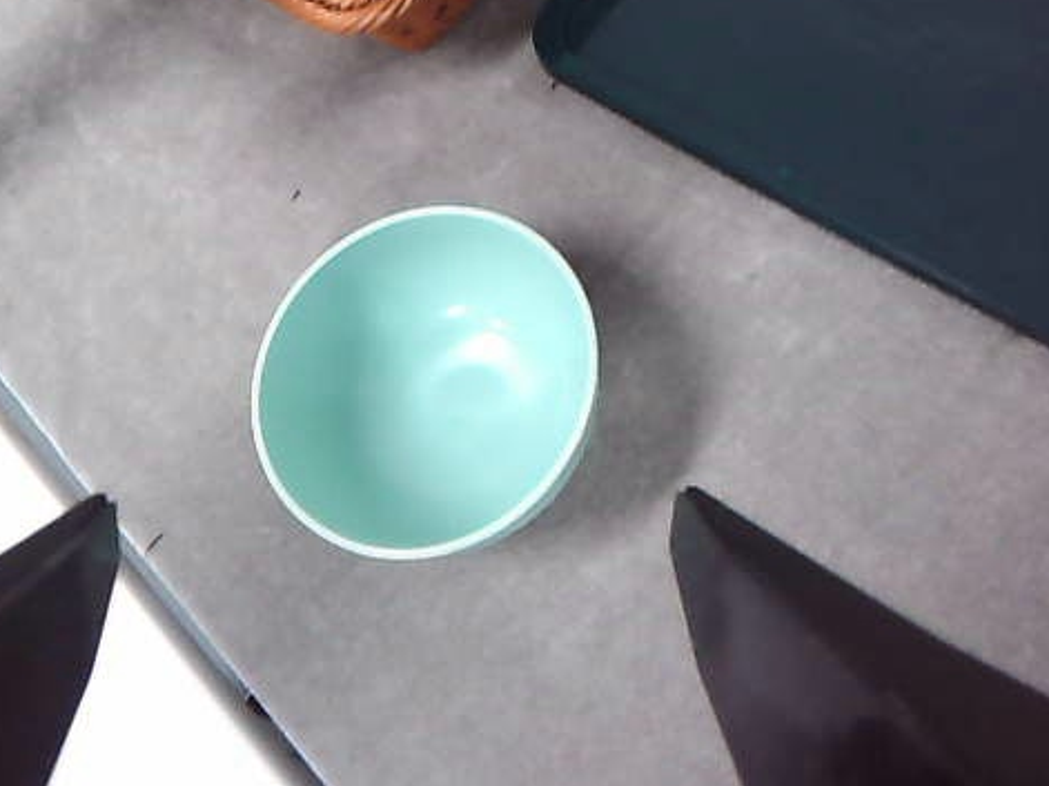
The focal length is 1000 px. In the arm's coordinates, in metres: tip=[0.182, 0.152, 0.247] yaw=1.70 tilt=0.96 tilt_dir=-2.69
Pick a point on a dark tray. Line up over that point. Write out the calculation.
Dark tray: pixel (834, 3)
Where the gripper would land: (694, 725)
Gap right in the image ~ 0.087 m
Gap up in the image ~ 0.246 m
Image right, in the arm's axes = (cos(yaw), sin(yaw)) = (cos(1.70), sin(1.70)) = (-0.129, 0.992)
Image up, in the arm's axes = (-sin(yaw), cos(yaw)) = (-0.992, -0.129)
Move = gap right * image right + gap up * image up = 0.087 * (-0.129, 0.992) + 0.246 * (-0.992, -0.129) = (-0.255, 0.055) m
Goal = tip + move = (0.182, 0.152) + (-0.255, 0.055) = (-0.073, 0.207) m
Distance to move = sqrt((-0.255)**2 + 0.055**2) = 0.261 m
Lined up before moving (within 0.02 m)? 0.261 >= 0.02, so no
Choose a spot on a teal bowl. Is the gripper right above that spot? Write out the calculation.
Teal bowl: pixel (428, 375)
Where the gripper would land: (694, 725)
Gap right in the image ~ -0.075 m
Gap up in the image ~ 0.118 m
Image right, in the arm's axes = (cos(yaw), sin(yaw)) = (cos(1.70), sin(1.70)) = (-0.129, 0.992)
Image up, in the arm's axes = (-sin(yaw), cos(yaw)) = (-0.992, -0.129)
Move = gap right * image right + gap up * image up = -0.075 * (-0.129, 0.992) + 0.118 * (-0.992, -0.129) = (-0.107, -0.090) m
Goal = tip + move = (0.182, 0.152) + (-0.107, -0.090) = (0.075, 0.062) m
Distance to move = sqrt((-0.107)**2 + (-0.090)**2) = 0.140 m
Lined up (within 0.02 m)? 0.140 >= 0.02, so no
